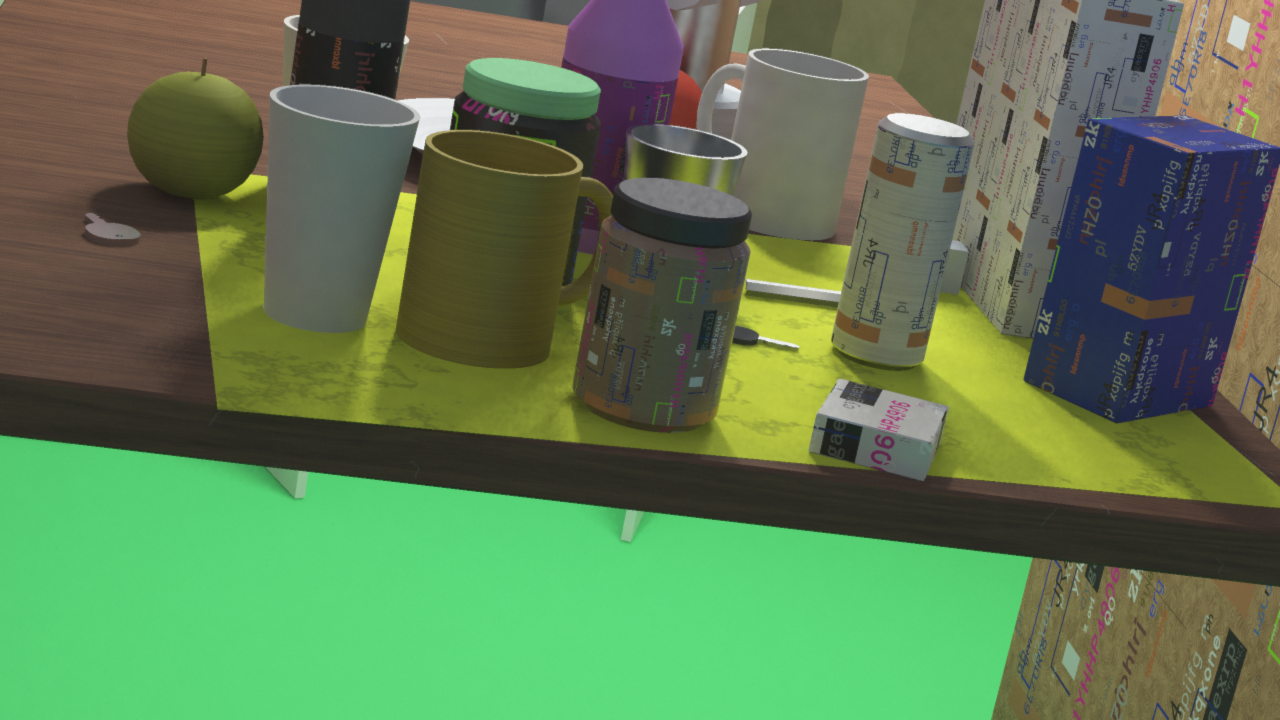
Compute the depth of the box @ x=879, y=429 in camera coordinates. In meters, please.
1.11 metres
Compute the depth of the key @ x=110, y=232 in camera coordinates. In meters, please.
1.24 metres
Compute the depth of the spot at x=553, y=58 in camera coordinates. In meters, please.
1.92 metres
Compute the depth of the spot at x=1019, y=319 in camera coordinates. In meters, please.
1.38 metres
Compute the depth of the spot at x=284, y=570 in camera coordinates. In meters, please.
2.84 metres
Compute the depth of the spot at x=867, y=56 in camera coordinates. In meters, please.
5.19 metres
depth check: the spot at x=54, y=443 vs the spot at x=841, y=299, which is farther
the spot at x=54, y=443
